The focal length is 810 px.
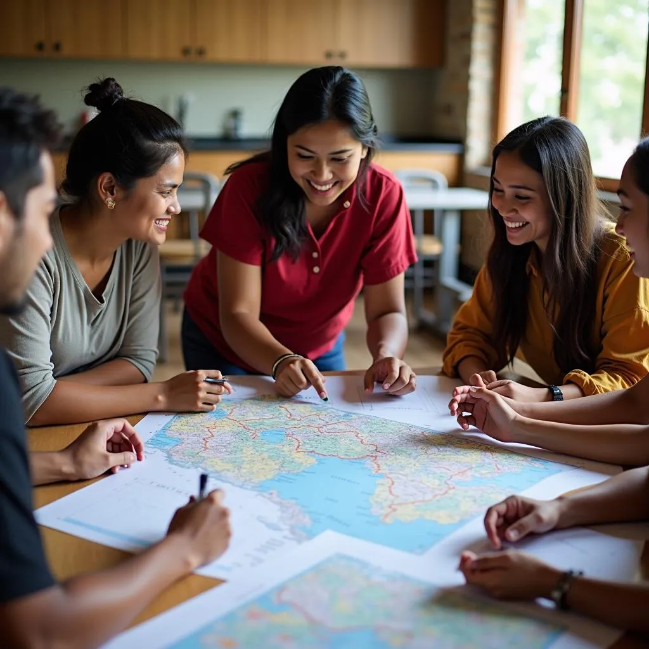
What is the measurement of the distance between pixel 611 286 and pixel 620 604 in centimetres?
91

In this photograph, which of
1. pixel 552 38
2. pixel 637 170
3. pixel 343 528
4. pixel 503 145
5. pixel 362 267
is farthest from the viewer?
pixel 552 38

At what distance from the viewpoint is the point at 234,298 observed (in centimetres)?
195

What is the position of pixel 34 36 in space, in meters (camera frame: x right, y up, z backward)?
(-1.97, 1.96, -5.54)

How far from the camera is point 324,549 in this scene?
1.06 meters

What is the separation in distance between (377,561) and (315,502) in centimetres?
18

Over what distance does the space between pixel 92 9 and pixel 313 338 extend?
4.35m

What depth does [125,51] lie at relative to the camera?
567cm

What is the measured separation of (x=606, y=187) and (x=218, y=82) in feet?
10.6

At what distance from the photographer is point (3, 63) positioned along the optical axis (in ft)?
19.1

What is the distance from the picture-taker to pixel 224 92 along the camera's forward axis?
6.19m

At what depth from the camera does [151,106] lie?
1730mm

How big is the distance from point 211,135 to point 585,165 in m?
4.81

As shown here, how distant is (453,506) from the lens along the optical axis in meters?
1.19

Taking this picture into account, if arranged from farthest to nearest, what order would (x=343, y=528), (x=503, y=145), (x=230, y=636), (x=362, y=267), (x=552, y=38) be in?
(x=552, y=38) → (x=362, y=267) → (x=503, y=145) → (x=343, y=528) → (x=230, y=636)

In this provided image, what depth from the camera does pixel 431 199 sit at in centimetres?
458

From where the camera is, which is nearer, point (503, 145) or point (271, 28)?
point (503, 145)

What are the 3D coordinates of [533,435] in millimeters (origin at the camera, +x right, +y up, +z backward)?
(366, -194, -1428)

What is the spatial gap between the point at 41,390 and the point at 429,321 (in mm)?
3781

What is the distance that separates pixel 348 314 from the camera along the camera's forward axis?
222 centimetres

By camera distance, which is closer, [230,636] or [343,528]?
[230,636]

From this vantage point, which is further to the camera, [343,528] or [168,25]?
[168,25]

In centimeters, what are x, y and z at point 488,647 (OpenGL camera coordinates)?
(17, -34, -87)
